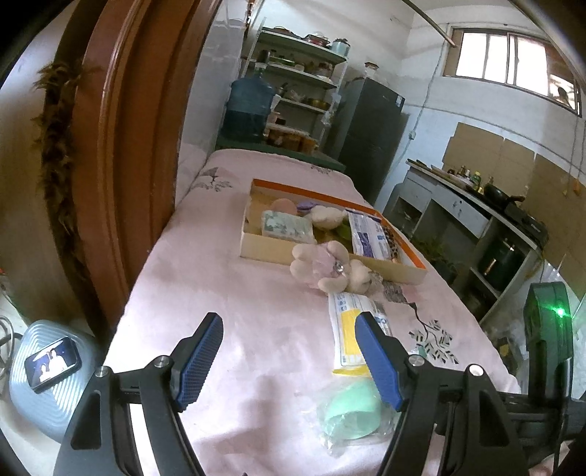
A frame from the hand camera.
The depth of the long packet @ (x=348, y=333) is 20 cm.
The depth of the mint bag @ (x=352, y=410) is 12 cm.
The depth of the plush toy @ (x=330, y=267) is 25 cm.
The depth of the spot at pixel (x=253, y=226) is 33 cm.
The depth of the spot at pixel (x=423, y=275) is 32 cm.
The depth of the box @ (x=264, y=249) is 26 cm.
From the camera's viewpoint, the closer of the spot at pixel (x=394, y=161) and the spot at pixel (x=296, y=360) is the spot at pixel (x=296, y=360).
